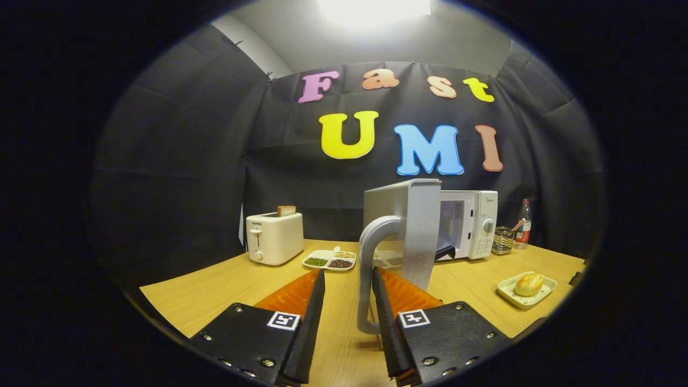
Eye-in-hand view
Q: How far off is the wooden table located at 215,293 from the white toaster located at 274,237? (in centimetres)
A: 24.3 centimetres.
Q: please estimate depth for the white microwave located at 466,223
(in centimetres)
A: 39.7 centimetres.
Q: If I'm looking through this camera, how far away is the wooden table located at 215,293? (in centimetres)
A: 24.6 centimetres.
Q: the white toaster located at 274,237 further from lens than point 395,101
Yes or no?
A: No.
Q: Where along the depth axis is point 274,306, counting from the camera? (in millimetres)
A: 79 millimetres.
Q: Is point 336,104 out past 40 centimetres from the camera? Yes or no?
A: Yes.
